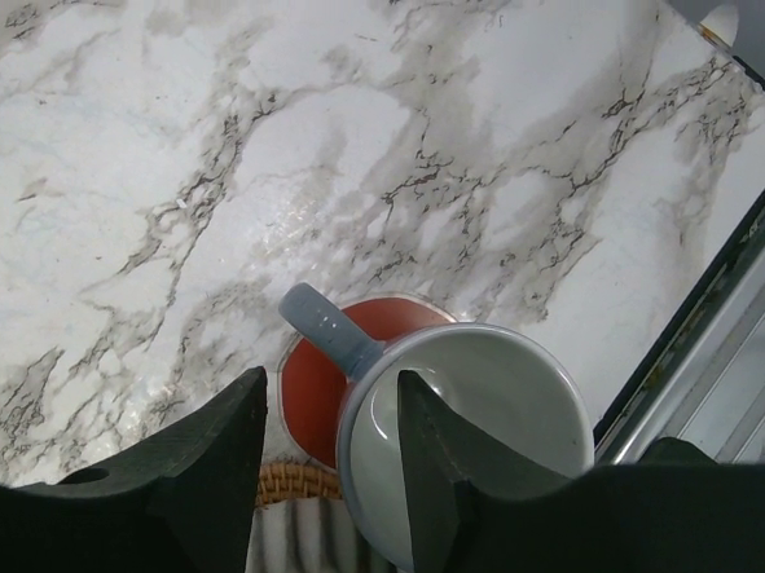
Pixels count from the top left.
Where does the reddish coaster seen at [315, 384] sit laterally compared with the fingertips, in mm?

10 mm left, roughly.

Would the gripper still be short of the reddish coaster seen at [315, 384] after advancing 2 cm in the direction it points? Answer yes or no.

yes

